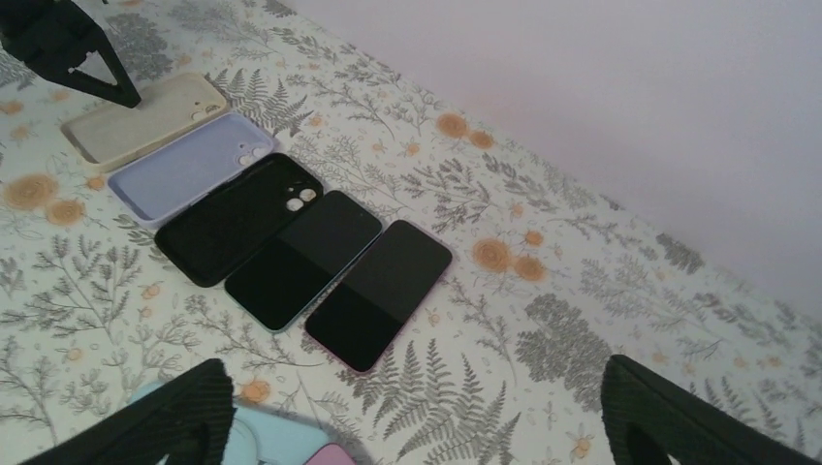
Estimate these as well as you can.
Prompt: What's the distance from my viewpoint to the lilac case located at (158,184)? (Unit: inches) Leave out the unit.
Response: 16.0

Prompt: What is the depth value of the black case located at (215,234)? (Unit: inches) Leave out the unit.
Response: 15.2

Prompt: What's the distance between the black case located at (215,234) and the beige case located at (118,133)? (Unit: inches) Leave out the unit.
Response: 6.7

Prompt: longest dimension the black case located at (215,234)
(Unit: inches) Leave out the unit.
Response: 6.0

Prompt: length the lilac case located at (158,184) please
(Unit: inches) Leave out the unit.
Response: 5.9

